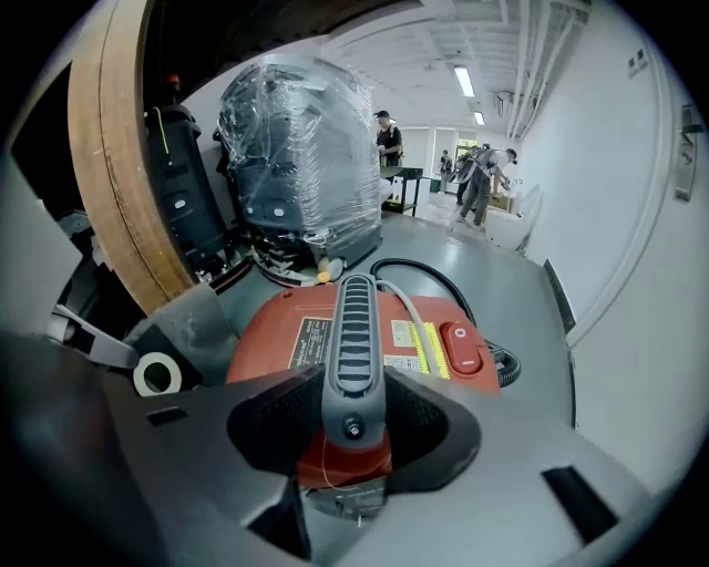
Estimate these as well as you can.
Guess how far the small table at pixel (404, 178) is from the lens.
approx. 171.6 centimetres

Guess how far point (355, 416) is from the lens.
approx. 7.7 centimetres

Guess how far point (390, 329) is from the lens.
approx. 15.2 centimetres

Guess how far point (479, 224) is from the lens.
approx. 255.1 centimetres

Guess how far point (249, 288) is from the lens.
approx. 86.6 centimetres

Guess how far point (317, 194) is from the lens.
approx. 60.7 centimetres

